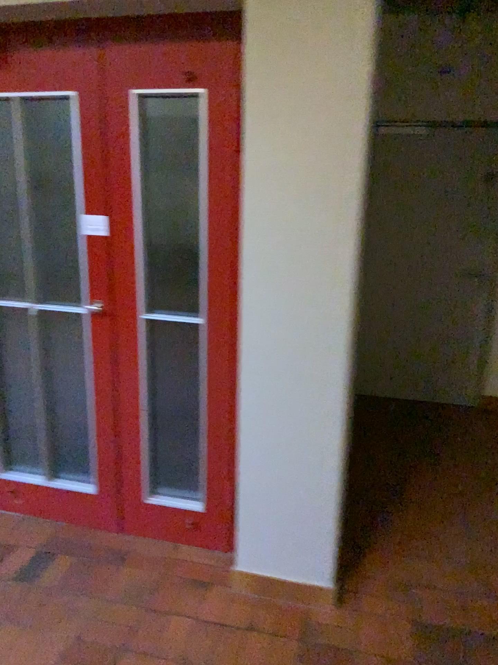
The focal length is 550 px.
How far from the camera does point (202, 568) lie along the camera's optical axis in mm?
2371

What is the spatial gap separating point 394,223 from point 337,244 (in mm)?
2343

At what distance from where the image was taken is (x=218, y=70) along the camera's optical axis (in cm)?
200

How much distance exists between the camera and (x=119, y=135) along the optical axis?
7.05 feet

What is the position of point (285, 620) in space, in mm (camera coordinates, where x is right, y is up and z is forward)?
(143, -1133, 2119)

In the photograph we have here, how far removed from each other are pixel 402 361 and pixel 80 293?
276 cm

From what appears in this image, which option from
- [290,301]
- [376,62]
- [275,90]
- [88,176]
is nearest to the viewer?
[275,90]

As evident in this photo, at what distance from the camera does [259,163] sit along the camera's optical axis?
6.08 ft

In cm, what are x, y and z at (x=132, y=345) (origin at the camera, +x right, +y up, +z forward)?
(-49, -9, 236)

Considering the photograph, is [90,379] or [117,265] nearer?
[117,265]

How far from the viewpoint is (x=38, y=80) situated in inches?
85.6

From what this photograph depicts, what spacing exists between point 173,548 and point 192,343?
960mm

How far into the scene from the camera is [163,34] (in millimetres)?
2021

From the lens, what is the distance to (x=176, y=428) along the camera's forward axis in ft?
8.02

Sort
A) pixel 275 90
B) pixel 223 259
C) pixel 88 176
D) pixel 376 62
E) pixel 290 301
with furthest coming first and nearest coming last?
1. pixel 376 62
2. pixel 88 176
3. pixel 223 259
4. pixel 290 301
5. pixel 275 90

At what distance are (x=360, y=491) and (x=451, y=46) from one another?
2952mm

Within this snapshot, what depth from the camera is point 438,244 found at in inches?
159

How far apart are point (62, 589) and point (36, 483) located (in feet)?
1.97

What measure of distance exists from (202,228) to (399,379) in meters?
2.69

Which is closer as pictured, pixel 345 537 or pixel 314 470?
pixel 314 470

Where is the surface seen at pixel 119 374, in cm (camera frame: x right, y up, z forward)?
(-56, -21, 241)

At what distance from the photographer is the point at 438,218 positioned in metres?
3.98
